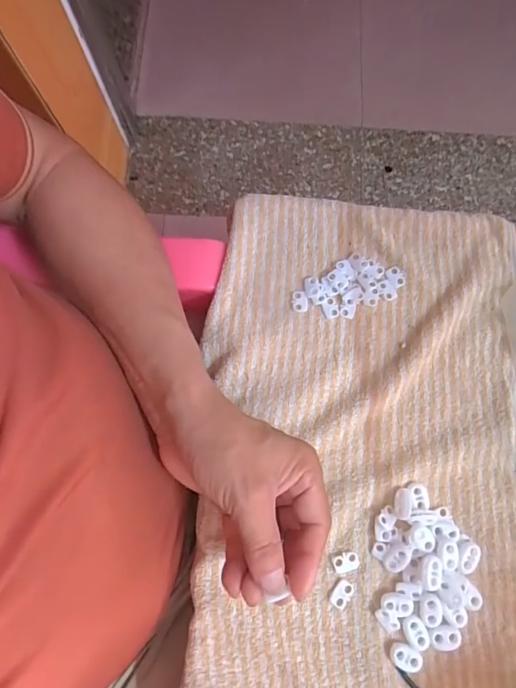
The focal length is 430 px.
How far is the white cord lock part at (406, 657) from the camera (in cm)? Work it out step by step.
Opposite edges: (390, 657), (423, 657)
Real span ≈ 2.3 cm
Span in the image = 423 - 390 = 33 px
Depth = focal length * real span / span in the image = 430 * 2.3 / 33 = 30.0 cm
